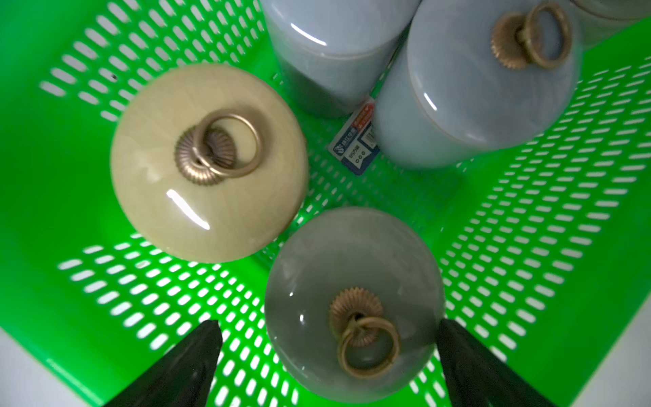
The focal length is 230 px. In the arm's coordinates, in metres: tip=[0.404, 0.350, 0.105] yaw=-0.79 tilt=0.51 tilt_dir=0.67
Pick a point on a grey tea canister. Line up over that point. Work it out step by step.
Grey tea canister: pixel (352, 278)
Where the gripper would land: (328, 331)
Gap right in the picture ≈ 0.009 m
Gap up in the picture ≈ 0.022 m
Picture right, in the arm's axes = (cos(yaw), sin(yaw)) = (cos(-0.79), sin(-0.79)) = (0.704, -0.710)
Picture up, in the arm's axes = (-sin(yaw), cos(yaw)) = (0.710, 0.704)
Move = gap right × picture right + gap up × picture up = 0.009 × (0.704, -0.710) + 0.022 × (0.710, 0.704) = (0.022, 0.009) m
New position = tip + move = (0.404, 0.350) + (0.022, 0.009) = (0.426, 0.359) m
Length of the move = √(0.022² + 0.009²) = 0.024 m
Already lined up (within 0.02 m)? 0.024 ≥ 0.02, so no
